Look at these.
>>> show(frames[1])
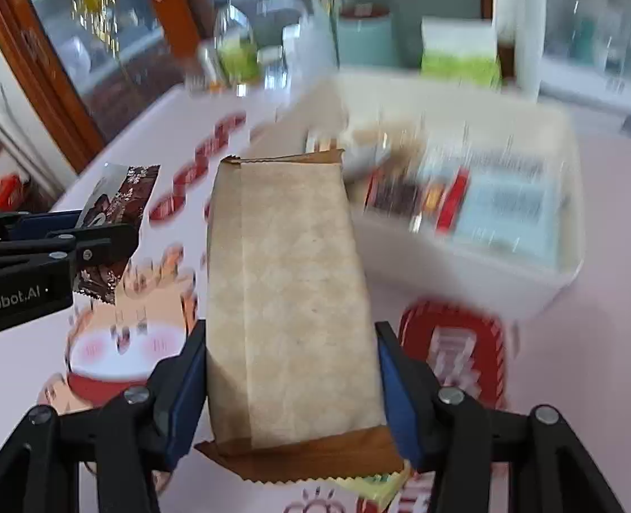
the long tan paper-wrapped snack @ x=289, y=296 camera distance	11.0 cm
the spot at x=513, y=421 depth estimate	7.2 cm
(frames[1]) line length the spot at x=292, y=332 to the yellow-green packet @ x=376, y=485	16.0 cm
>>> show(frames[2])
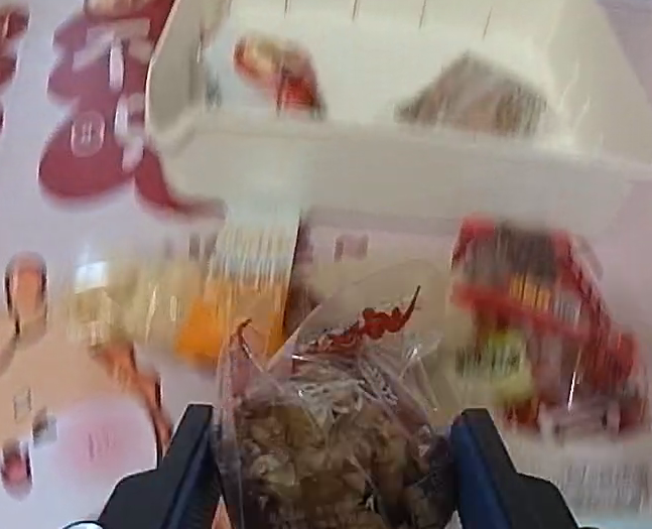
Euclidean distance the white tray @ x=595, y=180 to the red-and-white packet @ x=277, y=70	21.1 cm
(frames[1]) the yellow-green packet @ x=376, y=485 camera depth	18.8 cm
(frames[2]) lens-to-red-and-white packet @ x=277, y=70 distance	39.1 cm
